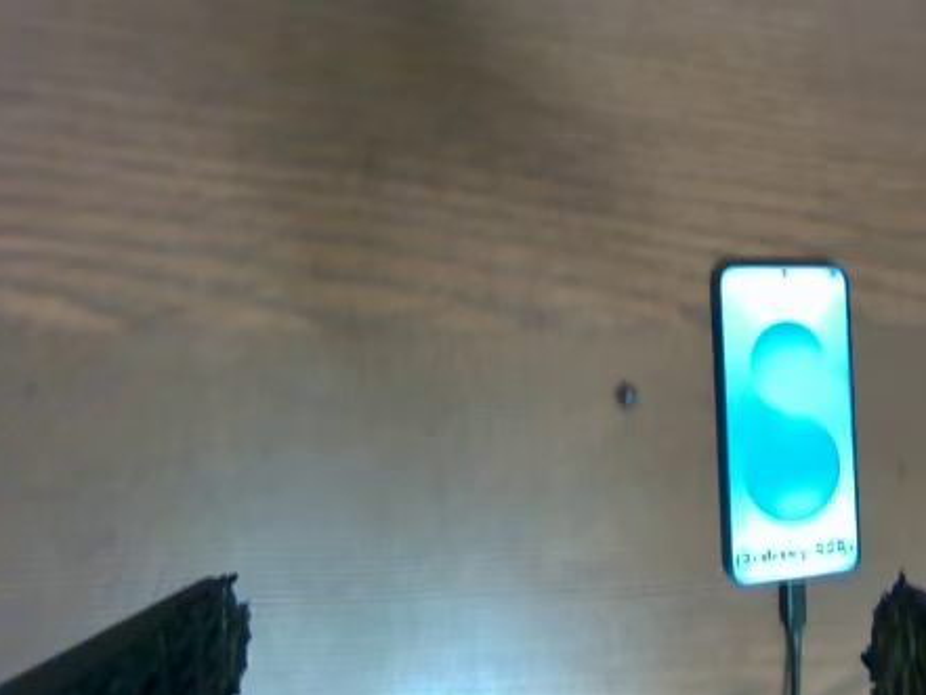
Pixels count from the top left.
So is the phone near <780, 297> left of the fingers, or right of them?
right
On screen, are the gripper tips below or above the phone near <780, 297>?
below
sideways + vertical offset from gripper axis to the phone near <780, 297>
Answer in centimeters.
right 10.9, down 4.2
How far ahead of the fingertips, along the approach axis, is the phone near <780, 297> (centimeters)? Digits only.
25.7
